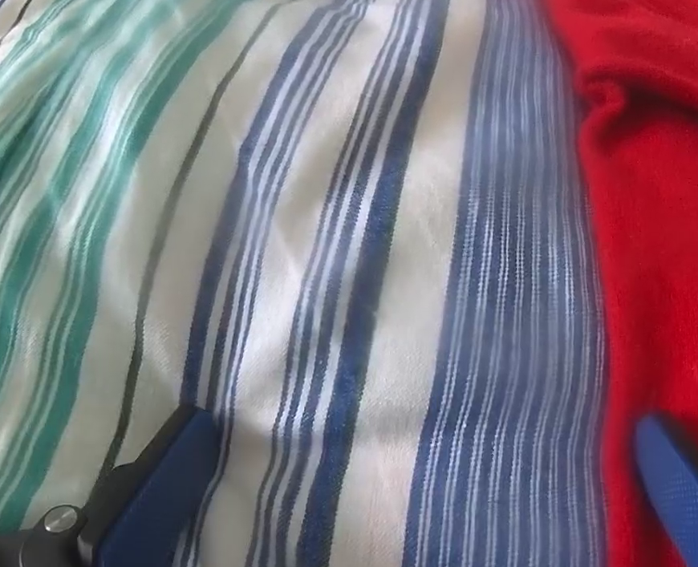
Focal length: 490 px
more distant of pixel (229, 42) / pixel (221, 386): pixel (229, 42)
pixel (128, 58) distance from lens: 13.5cm
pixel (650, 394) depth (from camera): 9.3cm
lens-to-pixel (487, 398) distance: 9.3cm
